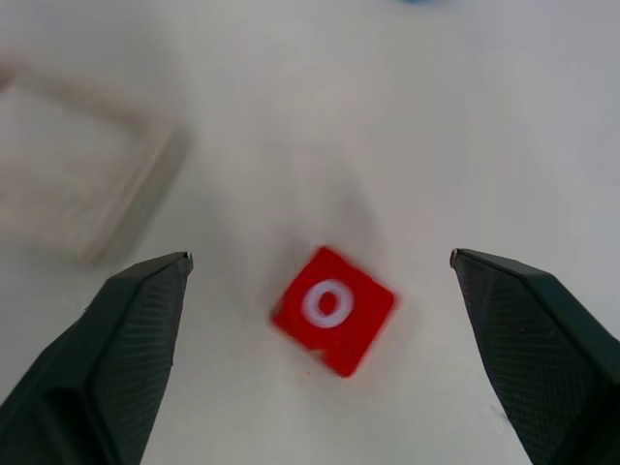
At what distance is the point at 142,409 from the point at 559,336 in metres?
0.07

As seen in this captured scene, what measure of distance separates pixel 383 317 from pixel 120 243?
4.11 inches

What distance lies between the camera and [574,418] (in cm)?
6.1

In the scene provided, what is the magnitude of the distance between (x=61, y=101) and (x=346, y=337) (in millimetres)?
157

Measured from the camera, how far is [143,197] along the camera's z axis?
0.515 ft

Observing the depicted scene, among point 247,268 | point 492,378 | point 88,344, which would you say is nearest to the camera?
point 88,344

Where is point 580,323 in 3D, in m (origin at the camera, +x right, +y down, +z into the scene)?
(0.046, 0.015, 0.063)

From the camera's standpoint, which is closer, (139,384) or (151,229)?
(139,384)

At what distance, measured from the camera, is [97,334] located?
2.42 inches

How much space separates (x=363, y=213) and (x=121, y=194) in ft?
0.33

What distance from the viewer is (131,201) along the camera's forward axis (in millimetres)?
155

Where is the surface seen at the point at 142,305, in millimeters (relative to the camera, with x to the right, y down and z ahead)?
(-31, 14, 72)

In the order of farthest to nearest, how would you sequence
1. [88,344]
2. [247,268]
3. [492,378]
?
[247,268] → [492,378] → [88,344]

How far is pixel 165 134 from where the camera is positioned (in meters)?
0.17

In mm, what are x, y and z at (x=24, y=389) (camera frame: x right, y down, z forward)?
(-42, 24, 57)

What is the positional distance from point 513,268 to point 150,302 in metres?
0.07

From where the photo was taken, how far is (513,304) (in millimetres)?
75

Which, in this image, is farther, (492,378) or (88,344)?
(492,378)

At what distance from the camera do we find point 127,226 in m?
0.15

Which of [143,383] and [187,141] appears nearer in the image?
[143,383]

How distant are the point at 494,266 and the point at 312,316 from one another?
0.07 metres

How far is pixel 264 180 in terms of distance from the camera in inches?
6.54

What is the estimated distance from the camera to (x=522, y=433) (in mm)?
72
